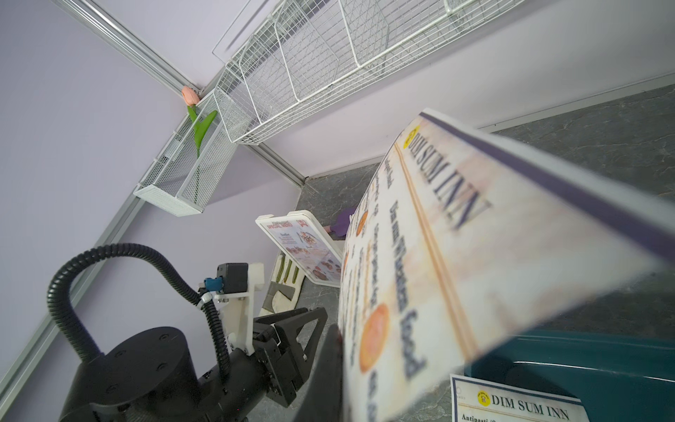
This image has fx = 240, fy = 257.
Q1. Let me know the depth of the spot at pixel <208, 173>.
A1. Maybe 53.3 cm.

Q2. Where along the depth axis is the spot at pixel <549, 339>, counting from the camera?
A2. Maybe 25.6 cm.

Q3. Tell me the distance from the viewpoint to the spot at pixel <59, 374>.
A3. It's roughly 42.9 cm from the lens.

